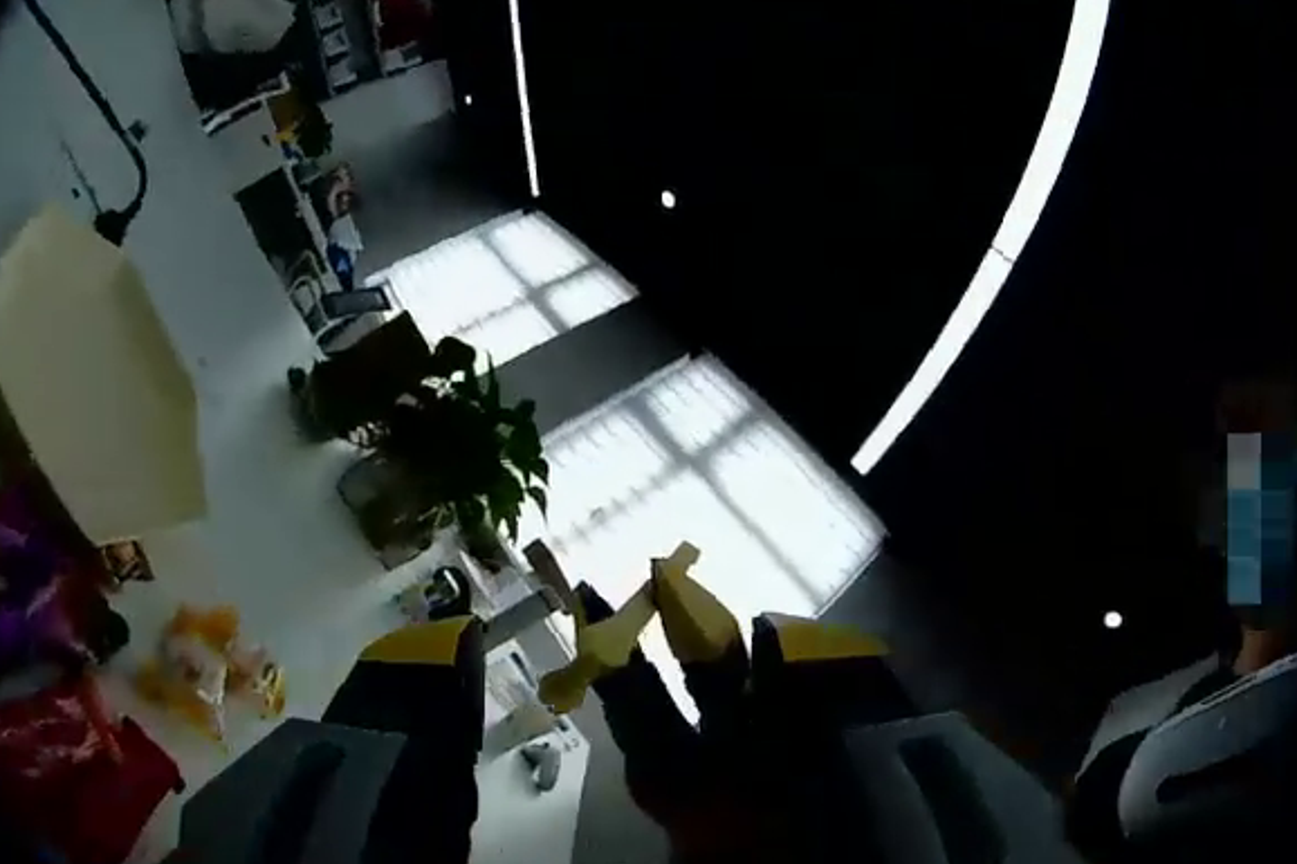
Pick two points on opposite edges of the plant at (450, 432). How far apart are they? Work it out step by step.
Real span ≈ 27.9 cm
Edges: (406, 393), (524, 498)
Apparent span = √((524 − 406)² + (498 − 393)²) = 158 px
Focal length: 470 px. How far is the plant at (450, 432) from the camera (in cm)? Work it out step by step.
Distance = focal length × real span / apparent span = 470 × 27.9 / 158 = 83.0 cm
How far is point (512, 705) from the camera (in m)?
0.839
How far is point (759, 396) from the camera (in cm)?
277.8
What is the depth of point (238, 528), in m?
0.272
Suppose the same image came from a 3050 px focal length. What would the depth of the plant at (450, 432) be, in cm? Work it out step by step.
Distance = focal length × real span / apparent span = 3050 × 27.9 / 158 = 538.6 cm
